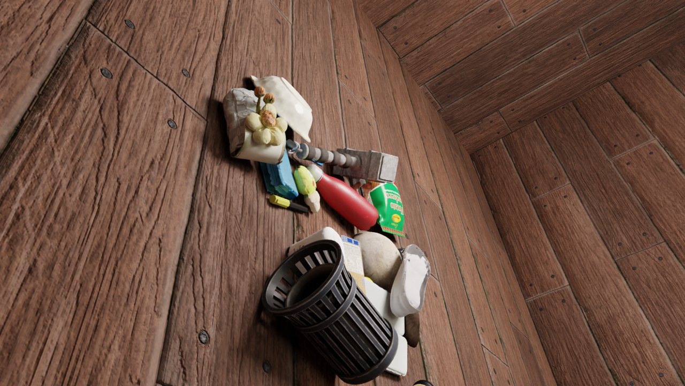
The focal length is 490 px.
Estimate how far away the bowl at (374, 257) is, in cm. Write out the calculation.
Edge pixels: (371, 231), (389, 290)
Physical size across the line of sight ≈ 16.1 cm
Apparent size = sqrt((389 - 371)^2 + (290 - 231)^2) = 62 px
Depth = focal length * physical size / apparent size = 490 * 16.1 / 62 = 127.2 cm
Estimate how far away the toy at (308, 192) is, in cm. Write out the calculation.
Edge pixels: (299, 166), (316, 213)
Physical size across the line of sight ≈ 11.6 cm
Apparent size = sqrt((316 - 299)^2 + (213 - 166)^2) = 50 px
Depth = focal length * physical size / apparent size = 490 * 11.6 / 50 = 113.7 cm
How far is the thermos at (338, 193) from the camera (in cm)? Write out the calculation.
Edge pixels: (307, 167), (375, 224)
Physical size across the line of sight ≈ 22.7 cm
Apparent size = sqrt((375 - 307)^2 + (224 - 167)^2) = 89 px
Depth = focal length * physical size / apparent size = 490 * 22.7 / 89 = 125.0 cm
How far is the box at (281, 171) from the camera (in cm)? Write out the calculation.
Edge pixels: (285, 149), (297, 196)
Physical size across the line of sight ≈ 10.9 cm
Apparent size = sqrt((297 - 285)^2 + (196 - 149)^2) = 49 px
Depth = focal length * physical size / apparent size = 490 * 10.9 / 49 = 109.0 cm
